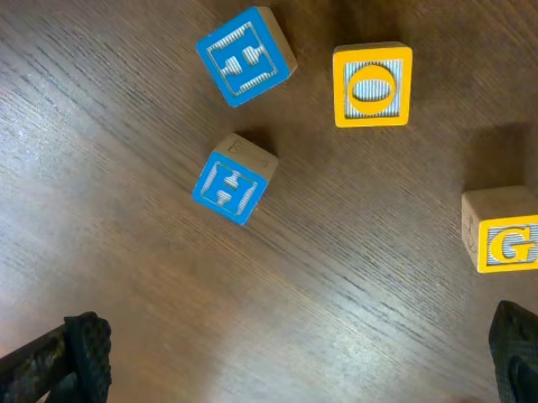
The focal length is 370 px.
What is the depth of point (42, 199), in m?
0.235
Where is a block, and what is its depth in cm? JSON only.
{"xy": [506, 216], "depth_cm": 16.3}
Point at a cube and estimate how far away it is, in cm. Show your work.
Pixel: (371, 65)
Opposite edges: (371, 43), (374, 125)
Size in pixels = √((374 − 371)² + (125 − 43)²) = 82 px
True size ≈ 3.2 cm
Distance from the camera = focal length × true size / size in pixels = 370 × 3.2 / 82 = 14.4 cm
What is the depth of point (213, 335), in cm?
27.0
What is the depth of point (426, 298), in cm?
22.7
